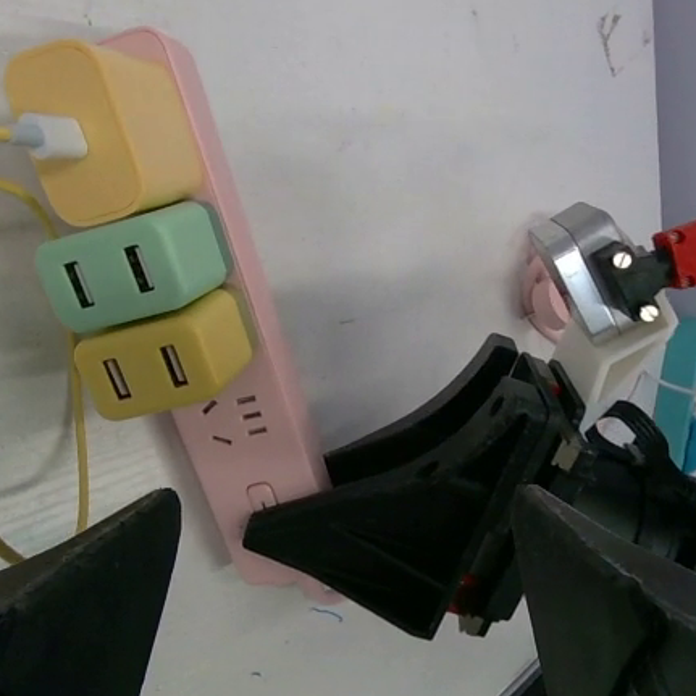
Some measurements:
Turning the photo upside down by flipping it top to bottom, on which side would the yellow plug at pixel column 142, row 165 appear, right or left?
A. right
B. left
Answer: B. left
Numbering the items starting from the image's right edge, which gets number 1, the yellow plug or the pink power strip?
A. the pink power strip
B. the yellow plug
Answer: A. the pink power strip
If the gripper needs to reach the pink power strip, does it go left or right from the camera's viewpoint?
A. left
B. right
Answer: A. left
